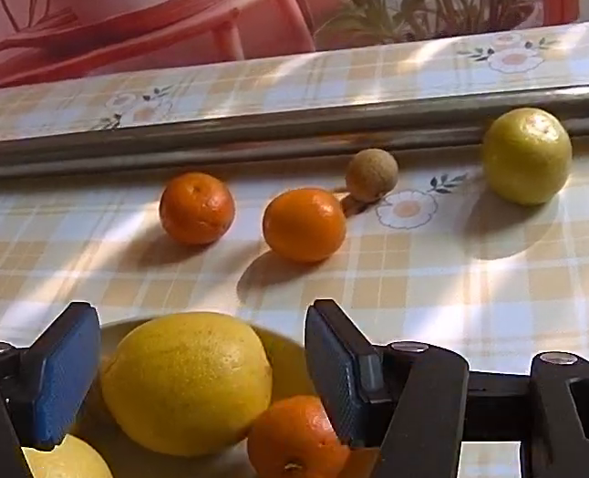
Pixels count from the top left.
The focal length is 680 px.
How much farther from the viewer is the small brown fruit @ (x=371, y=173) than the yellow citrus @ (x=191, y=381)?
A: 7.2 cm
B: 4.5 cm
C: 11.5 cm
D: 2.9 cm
C

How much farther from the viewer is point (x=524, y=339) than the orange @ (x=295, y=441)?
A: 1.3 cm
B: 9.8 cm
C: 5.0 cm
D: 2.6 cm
C

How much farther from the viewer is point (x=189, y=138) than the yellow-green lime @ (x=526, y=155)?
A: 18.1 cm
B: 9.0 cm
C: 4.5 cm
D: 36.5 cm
B

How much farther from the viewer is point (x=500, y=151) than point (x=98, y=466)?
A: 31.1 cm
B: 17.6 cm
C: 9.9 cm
C

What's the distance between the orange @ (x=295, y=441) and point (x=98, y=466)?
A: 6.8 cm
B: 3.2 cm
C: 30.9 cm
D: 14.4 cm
A

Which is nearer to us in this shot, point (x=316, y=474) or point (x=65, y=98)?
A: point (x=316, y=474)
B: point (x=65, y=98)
A

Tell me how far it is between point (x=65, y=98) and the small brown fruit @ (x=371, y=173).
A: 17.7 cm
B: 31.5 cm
B

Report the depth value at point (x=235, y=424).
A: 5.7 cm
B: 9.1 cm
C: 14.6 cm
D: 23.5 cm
D

